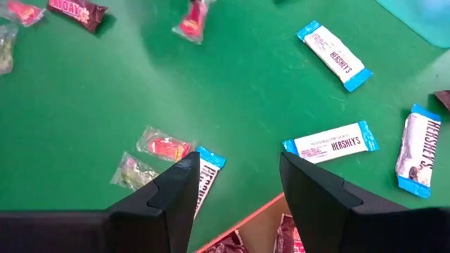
[request] If this photo were mirrored top-to-bottom, would the wrinkled red-brown Payday bar at x=94, y=13 appear on the right or left of the packet at x=422, y=124?
(A) left (B) right
[reply] A
[request] Sweeping the packet at x=422, y=124 farther from the wrinkled red-brown Payday bar at x=94, y=13: fingers go on which side of the packet at x=422, y=124, left or right, in the camera view?
(A) right (B) left
[reply] B
